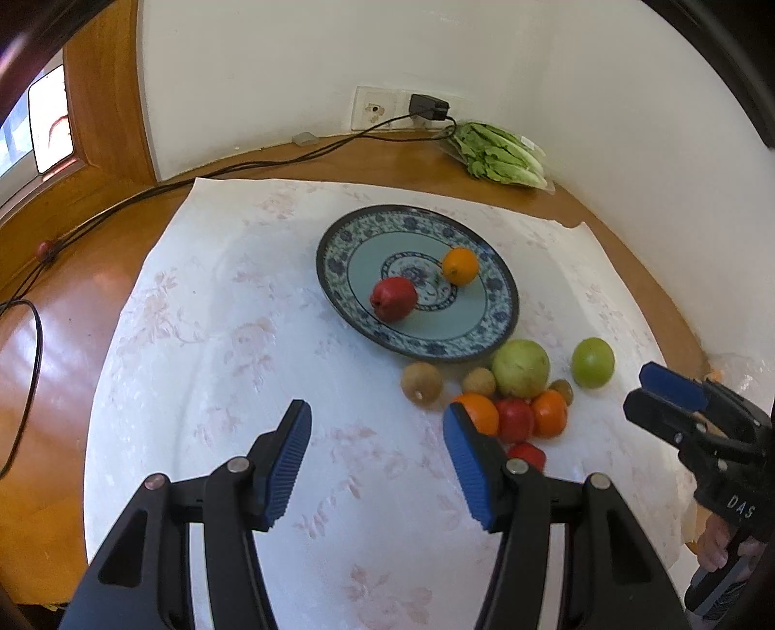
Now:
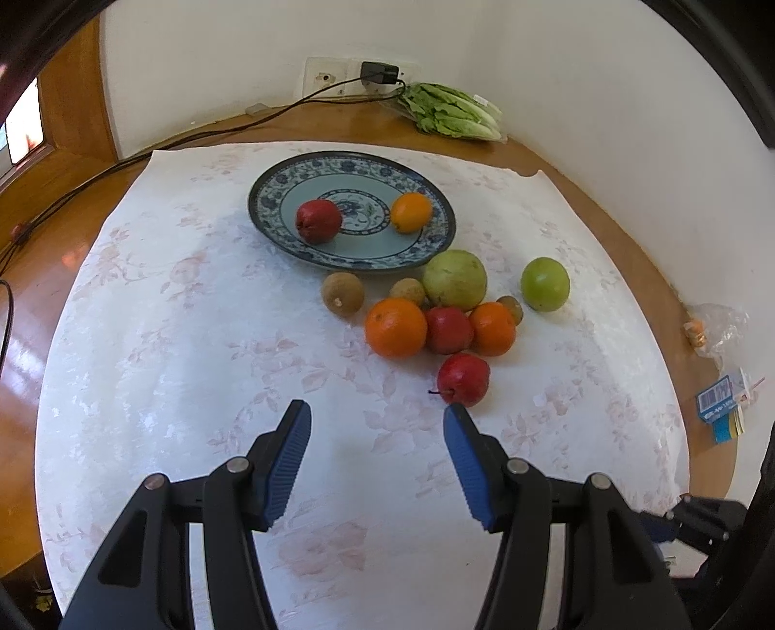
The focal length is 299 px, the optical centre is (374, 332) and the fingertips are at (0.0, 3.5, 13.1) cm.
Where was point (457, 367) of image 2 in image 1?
[521, 452]
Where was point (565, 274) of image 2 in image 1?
[611, 353]
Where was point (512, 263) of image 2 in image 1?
[563, 337]
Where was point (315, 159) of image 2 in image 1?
[378, 213]
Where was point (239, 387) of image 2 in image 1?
[320, 473]
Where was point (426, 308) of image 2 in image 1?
[497, 401]
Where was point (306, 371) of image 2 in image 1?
[386, 459]
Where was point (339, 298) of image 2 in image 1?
[420, 392]
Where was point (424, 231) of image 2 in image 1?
[489, 306]
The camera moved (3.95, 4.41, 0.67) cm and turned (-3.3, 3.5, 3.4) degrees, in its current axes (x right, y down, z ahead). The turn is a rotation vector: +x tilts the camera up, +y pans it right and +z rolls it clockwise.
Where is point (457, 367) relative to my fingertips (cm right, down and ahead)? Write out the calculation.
Same point in image 1: (521, 452)
Lens distortion: too large to triangulate
Depth by eye ≈ 15.5 cm
Right of the camera ≈ 4.5 cm
Down from the camera ≈ 1.8 cm
Offset = (right, down, depth) − fingertips = (4.5, 1.8, 15.5) − (0.0, 3.5, 13.1) = (4.5, -1.7, 2.4) cm
Between the fingers? no
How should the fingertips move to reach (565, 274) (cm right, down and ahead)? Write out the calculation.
Same point in image 1: (611, 353)
Lens distortion: too large to triangulate
Depth by eye ≈ 20.7 cm
Right of the camera ≈ 15.9 cm
Down from the camera ≈ -4.9 cm
Offset = (right, down, depth) − fingertips = (15.9, -4.9, 20.7) − (0.0, 3.5, 13.1) = (15.9, -8.4, 7.6) cm
Between the fingers? no
